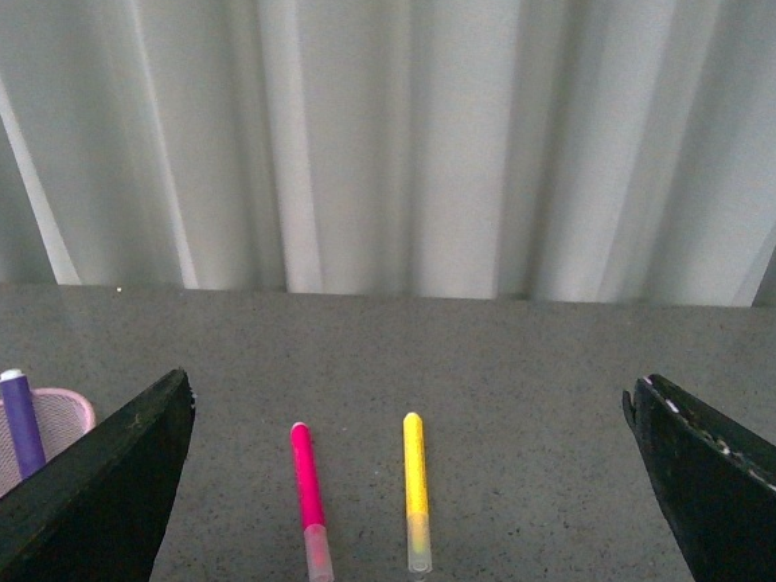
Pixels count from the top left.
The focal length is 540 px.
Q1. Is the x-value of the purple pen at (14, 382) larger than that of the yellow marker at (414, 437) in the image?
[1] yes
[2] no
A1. [2]

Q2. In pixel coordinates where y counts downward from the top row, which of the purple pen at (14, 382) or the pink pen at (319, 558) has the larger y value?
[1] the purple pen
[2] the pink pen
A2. [2]

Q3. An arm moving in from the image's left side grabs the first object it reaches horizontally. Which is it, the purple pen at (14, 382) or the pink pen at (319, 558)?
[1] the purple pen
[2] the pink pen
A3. [1]

